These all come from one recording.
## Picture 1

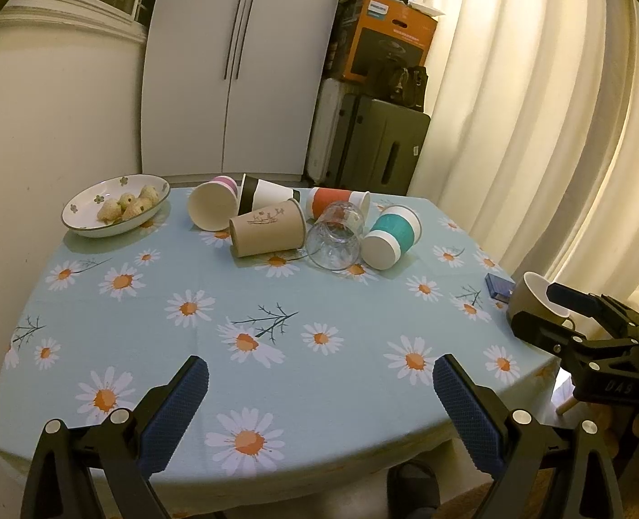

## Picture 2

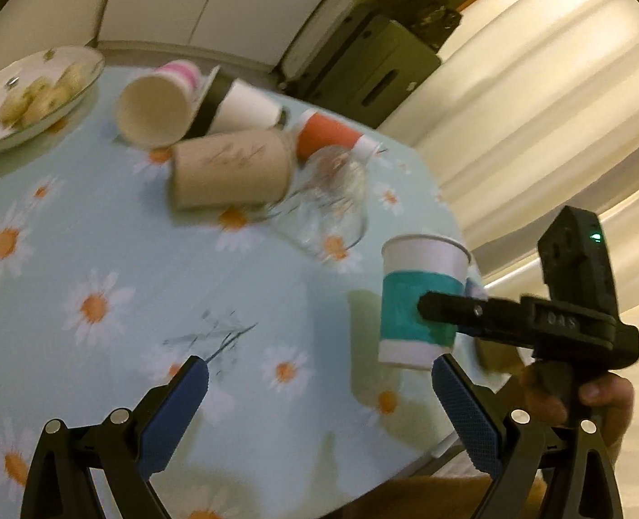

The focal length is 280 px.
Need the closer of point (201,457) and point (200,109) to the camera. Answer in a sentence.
That's point (201,457).
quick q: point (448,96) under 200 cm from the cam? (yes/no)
yes
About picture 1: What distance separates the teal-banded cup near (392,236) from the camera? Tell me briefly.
Looks like 36.4 cm.
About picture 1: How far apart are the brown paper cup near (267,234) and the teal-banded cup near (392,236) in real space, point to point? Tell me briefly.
Estimated: 16.2 cm.
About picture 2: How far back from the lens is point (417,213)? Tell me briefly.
Roughly 41.7 cm.
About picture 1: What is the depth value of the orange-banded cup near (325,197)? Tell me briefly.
Roughly 43.2 cm.
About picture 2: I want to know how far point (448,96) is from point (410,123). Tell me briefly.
About 22.3 cm, straight-line.
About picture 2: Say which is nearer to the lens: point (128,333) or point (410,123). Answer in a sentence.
That would be point (128,333).
